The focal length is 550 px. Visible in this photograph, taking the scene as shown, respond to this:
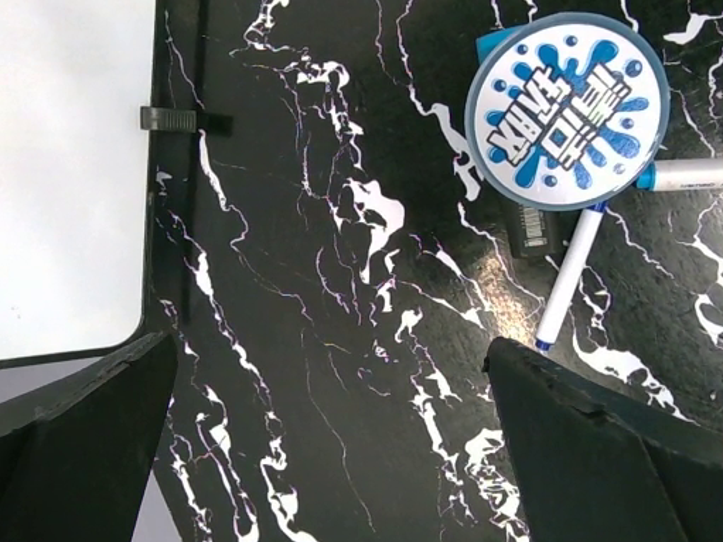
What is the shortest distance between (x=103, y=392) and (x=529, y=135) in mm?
154

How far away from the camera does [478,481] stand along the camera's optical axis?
307mm

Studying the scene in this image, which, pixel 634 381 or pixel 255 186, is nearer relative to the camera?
pixel 634 381

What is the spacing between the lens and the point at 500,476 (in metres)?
0.302

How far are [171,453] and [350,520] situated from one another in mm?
138

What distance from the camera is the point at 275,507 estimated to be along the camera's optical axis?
36.1cm

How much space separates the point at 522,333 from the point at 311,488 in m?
0.168

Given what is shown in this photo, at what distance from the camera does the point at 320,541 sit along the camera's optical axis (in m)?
0.352

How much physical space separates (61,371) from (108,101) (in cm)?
20.6

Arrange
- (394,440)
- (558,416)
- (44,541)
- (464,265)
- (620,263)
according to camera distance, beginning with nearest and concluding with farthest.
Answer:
(44,541) → (558,416) → (620,263) → (464,265) → (394,440)

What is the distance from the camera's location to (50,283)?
0.304 metres

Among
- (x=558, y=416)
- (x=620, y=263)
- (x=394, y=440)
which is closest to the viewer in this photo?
(x=558, y=416)

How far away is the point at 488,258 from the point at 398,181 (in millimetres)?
62

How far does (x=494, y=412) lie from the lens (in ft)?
0.976

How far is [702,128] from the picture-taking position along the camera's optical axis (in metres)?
0.244

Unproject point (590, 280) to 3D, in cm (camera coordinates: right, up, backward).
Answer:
(11.0, -0.5, -27.0)

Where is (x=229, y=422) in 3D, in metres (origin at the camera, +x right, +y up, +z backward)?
(-0.088, -0.101, -0.363)

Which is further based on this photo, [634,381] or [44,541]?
[634,381]

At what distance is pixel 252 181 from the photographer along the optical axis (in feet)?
1.078

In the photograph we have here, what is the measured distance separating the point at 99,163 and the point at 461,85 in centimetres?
20.4

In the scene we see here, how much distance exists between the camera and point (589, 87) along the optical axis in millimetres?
182

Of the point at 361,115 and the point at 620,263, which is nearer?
the point at 620,263

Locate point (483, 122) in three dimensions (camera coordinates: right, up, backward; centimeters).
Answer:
(4.2, 5.2, -19.3)
